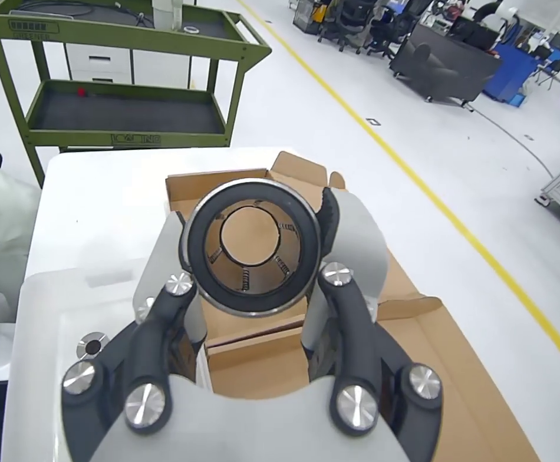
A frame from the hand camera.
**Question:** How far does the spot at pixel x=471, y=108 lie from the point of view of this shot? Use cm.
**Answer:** 380.8 centimeters

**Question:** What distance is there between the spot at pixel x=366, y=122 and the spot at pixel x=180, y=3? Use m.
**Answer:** 2.049 meters

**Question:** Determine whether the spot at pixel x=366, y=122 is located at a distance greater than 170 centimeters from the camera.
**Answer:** Yes

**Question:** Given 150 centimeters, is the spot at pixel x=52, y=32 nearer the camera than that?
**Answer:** Yes

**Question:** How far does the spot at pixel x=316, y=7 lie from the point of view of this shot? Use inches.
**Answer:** 148.2 inches

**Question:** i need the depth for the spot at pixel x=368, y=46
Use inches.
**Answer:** 165.8 inches

